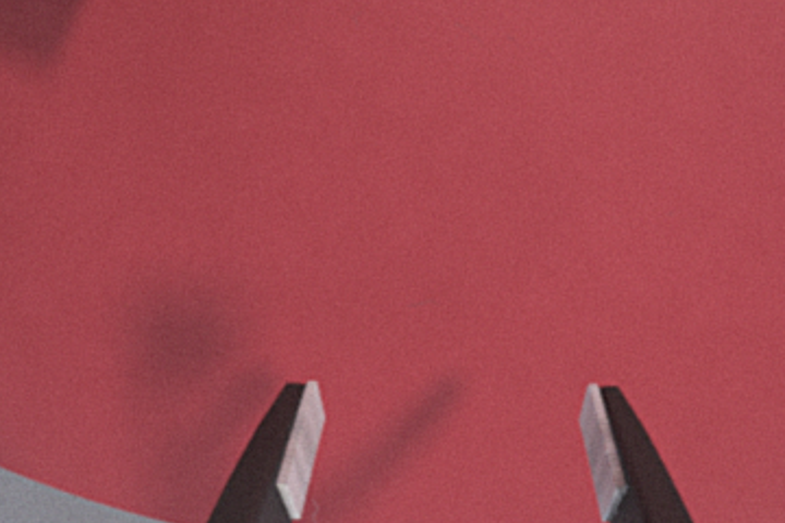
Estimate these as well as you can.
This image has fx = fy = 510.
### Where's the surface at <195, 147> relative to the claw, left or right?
left

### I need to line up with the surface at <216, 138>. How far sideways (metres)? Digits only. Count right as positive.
-0.061

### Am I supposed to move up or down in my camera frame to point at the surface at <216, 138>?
up

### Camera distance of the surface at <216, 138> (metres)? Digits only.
0.119

